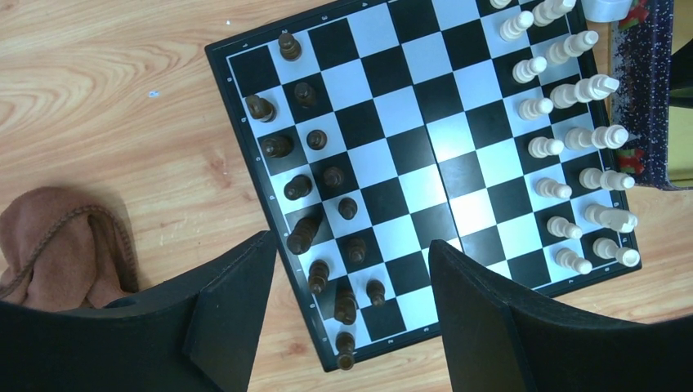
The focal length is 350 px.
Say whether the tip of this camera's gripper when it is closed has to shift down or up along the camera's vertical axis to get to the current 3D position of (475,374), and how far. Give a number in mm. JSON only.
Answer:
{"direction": "down", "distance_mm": 27}

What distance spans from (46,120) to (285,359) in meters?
0.28

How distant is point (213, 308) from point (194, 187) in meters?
0.23

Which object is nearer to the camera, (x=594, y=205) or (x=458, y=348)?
(x=458, y=348)

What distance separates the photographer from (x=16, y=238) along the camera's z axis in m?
0.26

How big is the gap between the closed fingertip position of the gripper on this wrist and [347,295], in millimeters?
144

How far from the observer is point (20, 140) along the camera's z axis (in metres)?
0.28

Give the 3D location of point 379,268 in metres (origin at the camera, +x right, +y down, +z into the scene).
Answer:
(0.022, 0.056, 0.289)

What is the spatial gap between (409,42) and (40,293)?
0.33m

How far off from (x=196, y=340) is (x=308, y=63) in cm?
23.4

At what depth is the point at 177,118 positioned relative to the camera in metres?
0.29

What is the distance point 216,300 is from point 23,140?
31.6 centimetres

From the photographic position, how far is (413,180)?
0.28 m

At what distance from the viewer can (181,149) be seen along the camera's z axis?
11.39 inches

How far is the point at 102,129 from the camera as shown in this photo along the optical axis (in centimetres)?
28.6

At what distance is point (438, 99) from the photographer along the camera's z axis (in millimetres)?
273

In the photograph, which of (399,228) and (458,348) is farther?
(399,228)

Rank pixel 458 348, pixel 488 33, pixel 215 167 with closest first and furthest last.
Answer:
pixel 458 348 → pixel 488 33 → pixel 215 167

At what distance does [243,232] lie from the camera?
299 mm

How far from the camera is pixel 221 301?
9.0 centimetres

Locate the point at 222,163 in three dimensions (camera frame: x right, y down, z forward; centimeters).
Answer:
(-10.8, -3.0, 29.2)

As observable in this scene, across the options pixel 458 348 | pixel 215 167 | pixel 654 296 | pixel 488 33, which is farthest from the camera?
pixel 654 296

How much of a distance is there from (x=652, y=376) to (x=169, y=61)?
0.33m

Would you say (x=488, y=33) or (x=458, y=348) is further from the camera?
(x=488, y=33)

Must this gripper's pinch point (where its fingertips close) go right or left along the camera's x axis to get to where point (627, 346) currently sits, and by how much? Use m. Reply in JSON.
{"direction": "right", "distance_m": 0.036}

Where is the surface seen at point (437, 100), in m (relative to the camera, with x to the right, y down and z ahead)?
(0.066, -0.077, 0.273)

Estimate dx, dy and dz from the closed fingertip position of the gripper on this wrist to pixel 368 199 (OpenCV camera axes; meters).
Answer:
(0.014, -0.018, 0.132)
